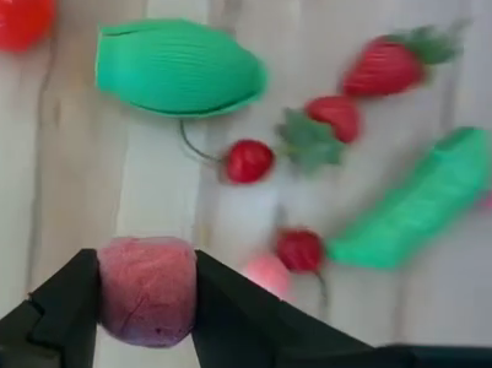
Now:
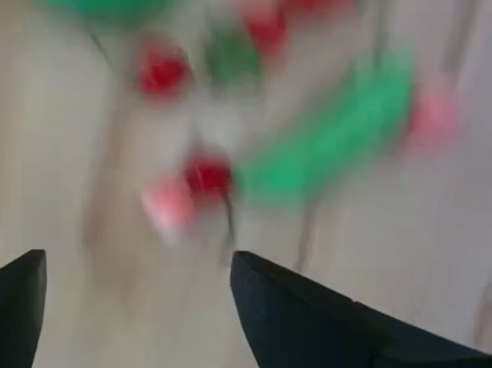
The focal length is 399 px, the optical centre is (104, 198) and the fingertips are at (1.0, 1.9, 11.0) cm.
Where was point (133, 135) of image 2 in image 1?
[222, 213]
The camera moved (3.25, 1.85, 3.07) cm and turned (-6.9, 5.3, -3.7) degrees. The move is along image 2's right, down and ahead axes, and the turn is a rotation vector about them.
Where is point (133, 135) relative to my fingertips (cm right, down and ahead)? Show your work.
Same point in image 1: (222, 213)
Lens distortion: small
With the camera's turn undone = (222, 213) rotated by (6.9, -5.3, 3.7) degrees = (183, 171)
Parallax in x = 183 - 133 = 50 px
Pixels from centre = 183 - 104 = 79 px
Depth = (focal length * move right - pixels from centre * move ahead) / parallax = (399 * 3.25 - 79 * 3.07) / 50 = (1296.75 - 242.53) / 50 = 1054.22 / 50 = 21.1 cm
Right of the camera = (x - centre x) * depth / focal length = (133 - 104) * 21.1 / 399 = 1.5 cm
Down from the camera = (y - centre y) * depth / focal length = (135 - 198) * 21.1 / 399 = -3.3 cm
Offset = (right, down, depth) - fingertips = (1.5, -3.3, 21.1) - (1.0, 1.9, 11.0) = (0.5, -5.2, 10.1) cm
Between the fingers? no
